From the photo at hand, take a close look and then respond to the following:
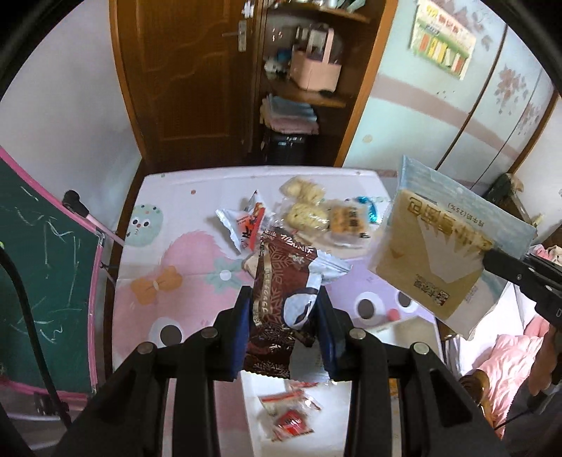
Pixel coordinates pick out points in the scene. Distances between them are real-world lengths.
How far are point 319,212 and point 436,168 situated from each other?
1.27 meters

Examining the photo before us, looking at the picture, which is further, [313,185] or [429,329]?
[313,185]

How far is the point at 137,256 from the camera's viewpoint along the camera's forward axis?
376mm

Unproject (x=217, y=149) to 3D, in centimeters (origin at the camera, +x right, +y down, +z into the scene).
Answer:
(-45.9, -65.8, 146.3)

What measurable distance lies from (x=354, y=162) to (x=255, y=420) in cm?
111.5

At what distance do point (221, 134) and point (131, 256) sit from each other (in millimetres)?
1256

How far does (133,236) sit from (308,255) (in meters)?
0.44

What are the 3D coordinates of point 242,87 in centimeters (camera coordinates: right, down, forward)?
(-23.0, -92.7, 108.2)

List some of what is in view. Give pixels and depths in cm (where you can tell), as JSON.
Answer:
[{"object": "green chalkboard", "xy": [46, 274]}, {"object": "red-and-white packet", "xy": [246, 225], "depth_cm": 38.1}, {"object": "blue candy", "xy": [372, 207], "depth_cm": 48.0}, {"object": "brown chocolate packet", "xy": [278, 278], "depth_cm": 10.5}, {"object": "white box", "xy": [257, 406], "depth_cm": 26.5}, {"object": "table", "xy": [183, 253], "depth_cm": 39.4}]

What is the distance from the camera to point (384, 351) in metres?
0.07

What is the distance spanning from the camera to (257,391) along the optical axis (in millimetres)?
281

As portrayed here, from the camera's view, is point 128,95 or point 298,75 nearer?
point 298,75

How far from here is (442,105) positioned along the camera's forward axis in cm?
69.7

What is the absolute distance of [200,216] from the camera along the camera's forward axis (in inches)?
17.40

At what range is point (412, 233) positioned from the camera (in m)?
0.17

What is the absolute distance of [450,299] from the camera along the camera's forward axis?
151 mm

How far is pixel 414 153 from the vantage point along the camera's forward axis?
100.3 centimetres

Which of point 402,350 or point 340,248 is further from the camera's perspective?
point 340,248
